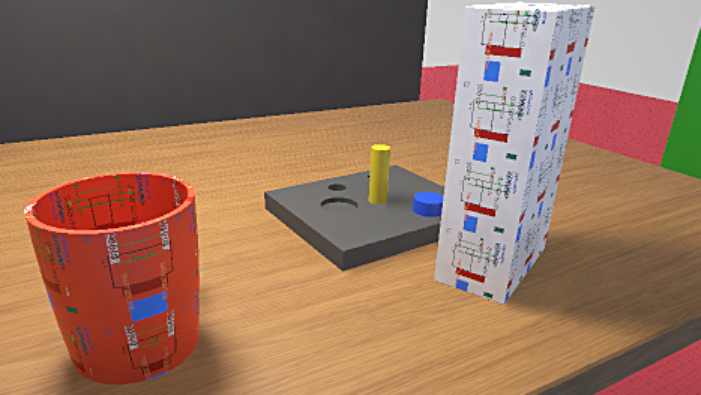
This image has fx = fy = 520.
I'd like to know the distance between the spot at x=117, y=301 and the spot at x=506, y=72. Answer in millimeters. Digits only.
268
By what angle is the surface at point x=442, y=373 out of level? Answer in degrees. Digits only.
0
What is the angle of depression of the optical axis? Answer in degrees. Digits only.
23
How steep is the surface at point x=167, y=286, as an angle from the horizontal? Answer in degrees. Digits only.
87
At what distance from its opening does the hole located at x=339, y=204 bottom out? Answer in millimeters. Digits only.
5
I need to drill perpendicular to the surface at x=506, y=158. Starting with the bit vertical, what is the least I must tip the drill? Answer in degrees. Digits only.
90
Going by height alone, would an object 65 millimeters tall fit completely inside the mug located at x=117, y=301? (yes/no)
yes
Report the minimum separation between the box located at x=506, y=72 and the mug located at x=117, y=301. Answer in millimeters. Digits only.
179
